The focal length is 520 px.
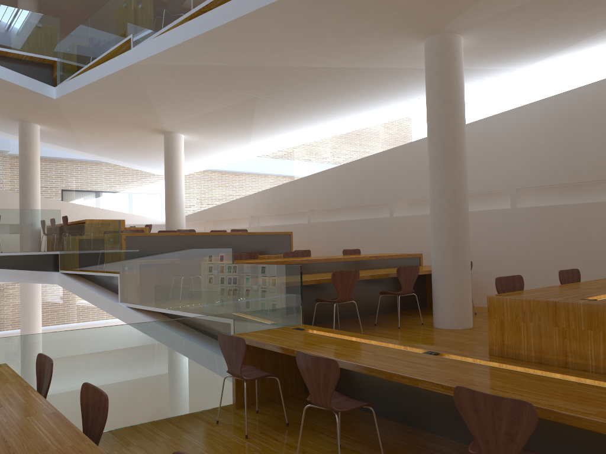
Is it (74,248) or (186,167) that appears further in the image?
(186,167)

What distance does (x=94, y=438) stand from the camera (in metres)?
2.38

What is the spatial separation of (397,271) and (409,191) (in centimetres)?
300

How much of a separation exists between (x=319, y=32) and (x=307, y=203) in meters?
5.05

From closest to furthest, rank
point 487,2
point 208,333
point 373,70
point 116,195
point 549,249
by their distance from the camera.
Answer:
1. point 208,333
2. point 487,2
3. point 549,249
4. point 373,70
5. point 116,195

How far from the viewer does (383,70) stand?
725 cm

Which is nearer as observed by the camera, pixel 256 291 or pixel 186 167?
pixel 256 291

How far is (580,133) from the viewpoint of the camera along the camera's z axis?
21.2 feet

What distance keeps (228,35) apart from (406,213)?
432 centimetres

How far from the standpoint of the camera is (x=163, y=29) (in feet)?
22.3

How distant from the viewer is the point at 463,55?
6539mm

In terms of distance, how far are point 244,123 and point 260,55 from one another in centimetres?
354

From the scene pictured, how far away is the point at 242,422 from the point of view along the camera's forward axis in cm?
398

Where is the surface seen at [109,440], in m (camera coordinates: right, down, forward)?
(-1.36, 1.50, 3.69)

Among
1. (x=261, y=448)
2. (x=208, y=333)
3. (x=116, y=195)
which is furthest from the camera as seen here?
(x=116, y=195)

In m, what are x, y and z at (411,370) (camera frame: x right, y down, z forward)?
(0.62, 0.83, 3.02)

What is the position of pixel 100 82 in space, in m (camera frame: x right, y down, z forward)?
(-3.22, -2.30, 8.34)

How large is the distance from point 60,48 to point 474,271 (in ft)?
27.0

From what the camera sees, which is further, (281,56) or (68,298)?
(68,298)

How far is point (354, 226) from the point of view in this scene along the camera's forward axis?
9548 millimetres

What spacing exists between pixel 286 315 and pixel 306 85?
4.34 meters

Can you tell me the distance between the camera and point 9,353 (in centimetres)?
353

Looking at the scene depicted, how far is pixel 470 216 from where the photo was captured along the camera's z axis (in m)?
7.66
